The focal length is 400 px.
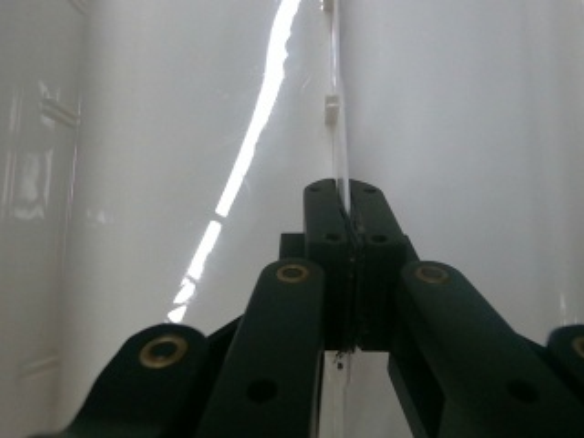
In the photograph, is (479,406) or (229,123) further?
(229,123)

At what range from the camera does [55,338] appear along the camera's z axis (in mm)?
181

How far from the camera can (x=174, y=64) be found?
19.2 centimetres

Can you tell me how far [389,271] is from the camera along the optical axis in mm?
87

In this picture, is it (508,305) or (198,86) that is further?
(198,86)

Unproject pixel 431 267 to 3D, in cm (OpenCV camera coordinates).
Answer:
(3.0, 1.0, 8.2)

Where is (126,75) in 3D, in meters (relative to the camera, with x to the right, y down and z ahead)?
(-0.079, -0.069, 0.194)

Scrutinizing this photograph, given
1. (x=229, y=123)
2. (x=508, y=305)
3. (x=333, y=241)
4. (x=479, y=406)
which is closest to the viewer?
(x=479, y=406)

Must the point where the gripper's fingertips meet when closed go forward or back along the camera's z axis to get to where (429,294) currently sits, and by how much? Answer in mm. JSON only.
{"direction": "back", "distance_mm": 37}

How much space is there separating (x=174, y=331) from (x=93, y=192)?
14.6 centimetres

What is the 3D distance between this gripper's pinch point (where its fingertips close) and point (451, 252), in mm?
78

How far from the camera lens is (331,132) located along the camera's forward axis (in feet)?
0.590

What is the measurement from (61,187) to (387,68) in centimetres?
15.8

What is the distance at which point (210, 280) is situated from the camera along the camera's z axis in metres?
0.179

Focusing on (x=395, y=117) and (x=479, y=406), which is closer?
(x=479, y=406)

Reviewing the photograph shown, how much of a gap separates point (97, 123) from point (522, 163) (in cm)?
19.7

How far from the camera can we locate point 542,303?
162 mm

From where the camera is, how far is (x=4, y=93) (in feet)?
0.504

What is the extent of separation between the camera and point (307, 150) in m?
0.181

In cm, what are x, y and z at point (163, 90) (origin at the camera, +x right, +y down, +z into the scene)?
(-6.1, -6.1, 19.1)

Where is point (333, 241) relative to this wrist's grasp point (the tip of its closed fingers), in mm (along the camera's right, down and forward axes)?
(-7, 3, -24)

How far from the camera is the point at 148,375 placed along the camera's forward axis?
58 mm

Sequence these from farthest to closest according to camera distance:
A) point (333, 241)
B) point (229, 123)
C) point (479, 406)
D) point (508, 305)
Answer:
point (229, 123)
point (508, 305)
point (333, 241)
point (479, 406)

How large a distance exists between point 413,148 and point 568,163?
68mm

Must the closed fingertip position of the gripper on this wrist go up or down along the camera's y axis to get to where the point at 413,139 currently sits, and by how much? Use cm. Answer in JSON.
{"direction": "up", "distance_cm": 3.8}

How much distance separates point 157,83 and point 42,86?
0.154 ft

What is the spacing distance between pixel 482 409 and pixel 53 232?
18.6 cm
